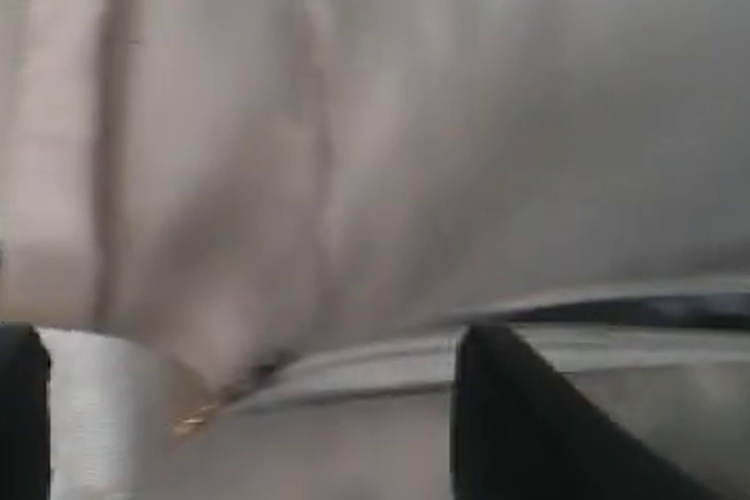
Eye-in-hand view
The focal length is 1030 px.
**How much left-right adjustment before the fingers are lined up with the bag at (x=381, y=1)? In metres, please. Count right as positive.**
+0.045

**Question for the scene: gripper goes 0.16 meters ahead in its facing direction — is the bag at (x=381, y=1) still beyond it? Yes or no?**
Yes.

